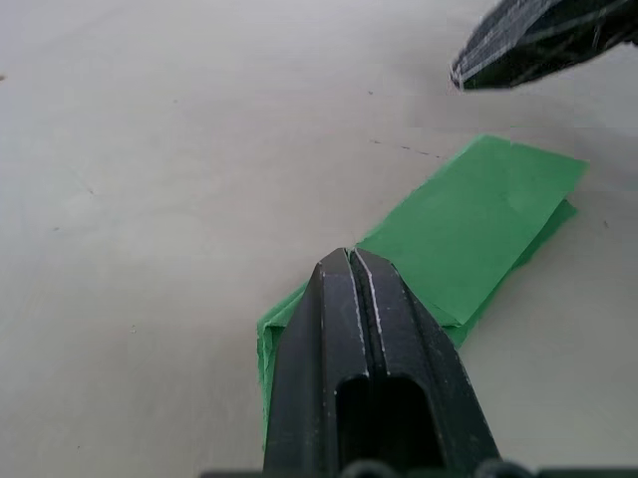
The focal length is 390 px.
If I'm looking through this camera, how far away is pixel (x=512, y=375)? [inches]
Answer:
4.1
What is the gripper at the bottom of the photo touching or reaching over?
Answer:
Folded green paper
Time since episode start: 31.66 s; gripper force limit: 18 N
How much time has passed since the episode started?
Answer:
31.66 s
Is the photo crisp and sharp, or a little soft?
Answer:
A little soft
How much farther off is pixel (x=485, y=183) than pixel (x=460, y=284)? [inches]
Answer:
1.1
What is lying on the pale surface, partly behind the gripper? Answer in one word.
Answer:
Paper
